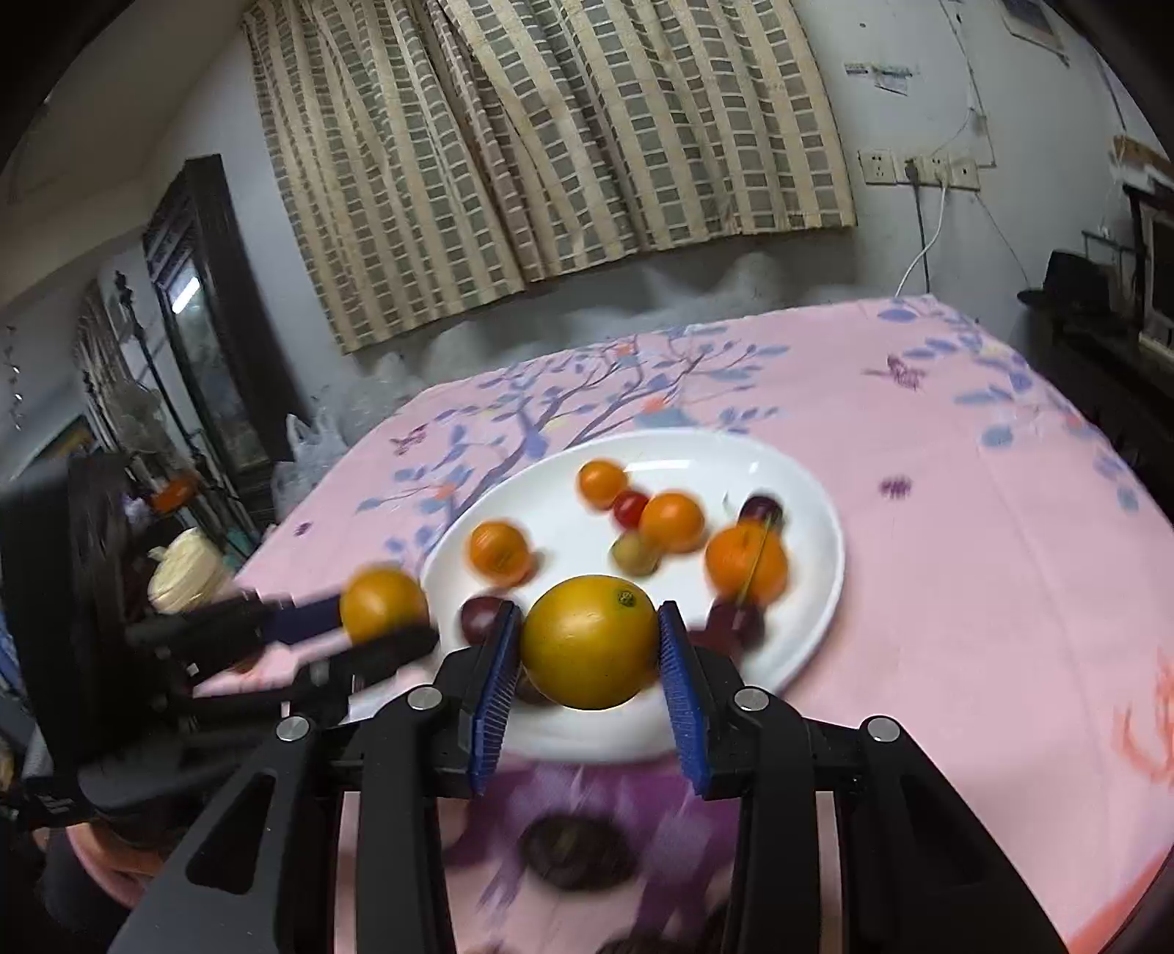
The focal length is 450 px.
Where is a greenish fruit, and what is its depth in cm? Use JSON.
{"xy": [635, 552], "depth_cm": 26.0}
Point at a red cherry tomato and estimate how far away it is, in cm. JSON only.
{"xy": [629, 508], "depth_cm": 29.0}
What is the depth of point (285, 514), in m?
1.052
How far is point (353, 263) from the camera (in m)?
0.983
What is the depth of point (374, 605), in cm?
14.8
